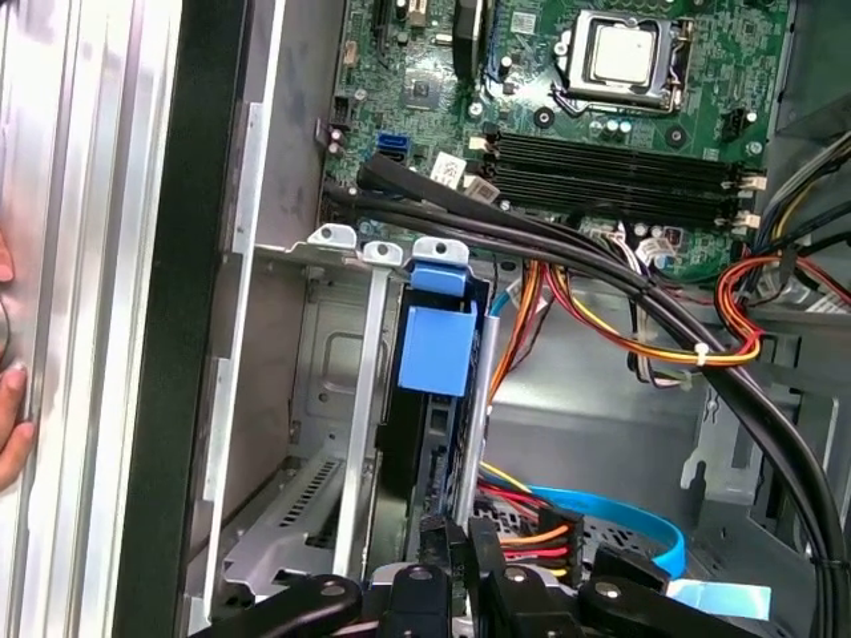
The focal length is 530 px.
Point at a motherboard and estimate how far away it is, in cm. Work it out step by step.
Position in the image: (483, 93)
Edge pixels: (339, 71), (765, 144)
Apparent size = √((765 - 339)² + (144 - 71)²) = 432 px
True size ≈ 24.6 cm
Depth = focal length · true size / apparent size = 530 · 24.6 / 432 = 30.2 cm
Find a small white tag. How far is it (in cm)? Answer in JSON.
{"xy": [447, 172], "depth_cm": 23.5}
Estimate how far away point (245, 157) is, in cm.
15.6
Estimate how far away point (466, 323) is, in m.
0.166
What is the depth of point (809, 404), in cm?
23.7
